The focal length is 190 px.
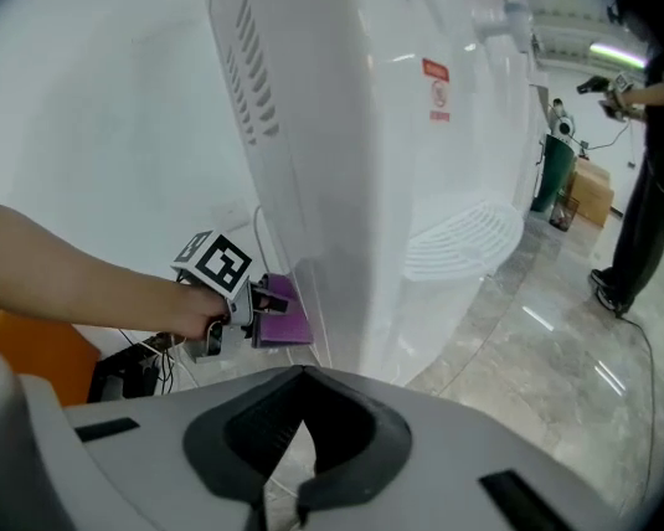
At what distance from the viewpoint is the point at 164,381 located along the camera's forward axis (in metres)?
0.438

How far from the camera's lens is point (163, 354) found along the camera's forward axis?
49.6 cm

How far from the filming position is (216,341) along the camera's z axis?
8.08 inches

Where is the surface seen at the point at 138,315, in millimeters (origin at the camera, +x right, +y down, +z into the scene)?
(-203, 53, 133)

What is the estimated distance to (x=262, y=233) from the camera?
1.897ft

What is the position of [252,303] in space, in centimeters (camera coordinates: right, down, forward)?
(-10.9, 5.3, 24.1)

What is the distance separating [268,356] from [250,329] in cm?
32.9

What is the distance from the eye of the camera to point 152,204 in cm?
34.4

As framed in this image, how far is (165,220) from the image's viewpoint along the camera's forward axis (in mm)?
381

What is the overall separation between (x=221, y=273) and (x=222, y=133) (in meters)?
0.422

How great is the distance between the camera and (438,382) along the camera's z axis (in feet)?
1.419

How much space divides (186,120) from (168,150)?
0.286ft

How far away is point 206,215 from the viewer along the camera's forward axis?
447 millimetres

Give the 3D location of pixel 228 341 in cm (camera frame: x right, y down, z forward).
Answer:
(-13.4, 10.1, 21.2)

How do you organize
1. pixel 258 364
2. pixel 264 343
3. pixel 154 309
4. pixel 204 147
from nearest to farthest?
pixel 154 309 → pixel 264 343 → pixel 204 147 → pixel 258 364

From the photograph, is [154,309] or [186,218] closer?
[154,309]

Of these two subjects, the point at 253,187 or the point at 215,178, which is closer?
the point at 215,178

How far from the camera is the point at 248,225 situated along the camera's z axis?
537 millimetres

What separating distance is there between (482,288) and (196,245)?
0.922 meters

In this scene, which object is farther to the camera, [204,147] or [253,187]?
[253,187]

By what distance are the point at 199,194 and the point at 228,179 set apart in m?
0.091

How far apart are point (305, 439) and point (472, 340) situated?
0.575m

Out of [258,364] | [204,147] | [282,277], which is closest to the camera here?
[282,277]
